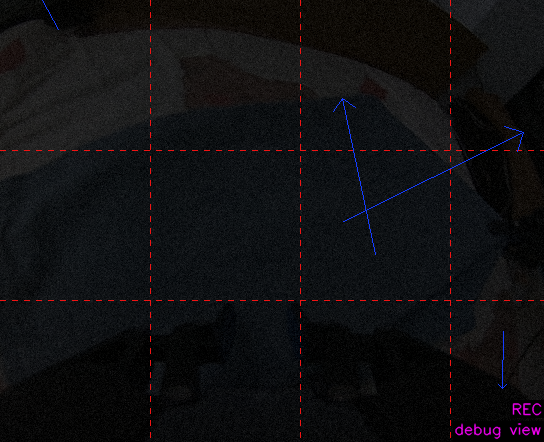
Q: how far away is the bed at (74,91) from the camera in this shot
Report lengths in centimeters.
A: Somewhere near 24 centimetres.
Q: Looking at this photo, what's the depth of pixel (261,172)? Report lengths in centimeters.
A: About 24 centimetres from the camera.
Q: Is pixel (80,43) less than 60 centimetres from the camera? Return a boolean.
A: True
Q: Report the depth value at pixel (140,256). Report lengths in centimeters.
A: Maybe 16 centimetres.
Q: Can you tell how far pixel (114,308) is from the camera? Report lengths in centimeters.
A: Roughly 14 centimetres.
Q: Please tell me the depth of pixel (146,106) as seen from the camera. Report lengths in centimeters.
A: Pixel (146,106) sits about 27 centimetres away.
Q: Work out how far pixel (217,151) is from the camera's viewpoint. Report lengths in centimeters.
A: Somewhere near 23 centimetres.
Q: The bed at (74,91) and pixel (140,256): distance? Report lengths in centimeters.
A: Straight line: 25 centimetres.
